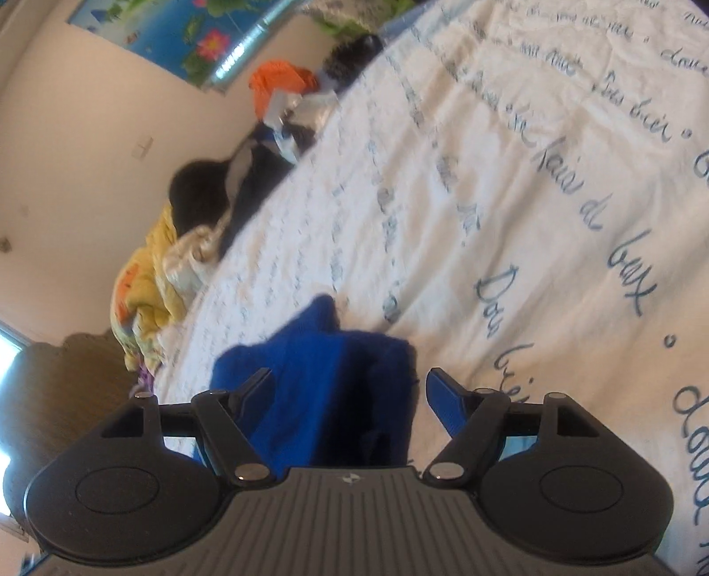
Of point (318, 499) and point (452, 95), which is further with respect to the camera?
point (452, 95)

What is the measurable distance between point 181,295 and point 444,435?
94.4 centimetres

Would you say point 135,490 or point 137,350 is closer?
point 135,490

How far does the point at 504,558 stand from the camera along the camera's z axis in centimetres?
3.4

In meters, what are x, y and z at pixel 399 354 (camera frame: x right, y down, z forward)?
(0.024, 0.029, 0.164)

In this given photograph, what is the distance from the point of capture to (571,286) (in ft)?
0.383

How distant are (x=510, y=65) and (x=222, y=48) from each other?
222.6 centimetres

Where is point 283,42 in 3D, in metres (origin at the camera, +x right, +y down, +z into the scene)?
(-0.458, -1.720, 1.711)

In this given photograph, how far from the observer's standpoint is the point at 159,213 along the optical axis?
1.955 meters

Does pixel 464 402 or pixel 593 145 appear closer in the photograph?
pixel 464 402

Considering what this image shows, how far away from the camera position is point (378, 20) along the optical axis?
1.562 metres

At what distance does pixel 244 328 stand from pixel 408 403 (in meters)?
0.320

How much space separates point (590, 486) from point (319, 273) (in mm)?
284

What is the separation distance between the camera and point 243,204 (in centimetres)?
75.1

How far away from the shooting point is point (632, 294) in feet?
0.302

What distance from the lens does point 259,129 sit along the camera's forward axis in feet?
3.566

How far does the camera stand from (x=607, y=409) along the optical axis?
0.085 metres

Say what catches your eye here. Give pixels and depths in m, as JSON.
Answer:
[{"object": "yellow quilt", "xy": [146, 284], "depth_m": 0.945}]
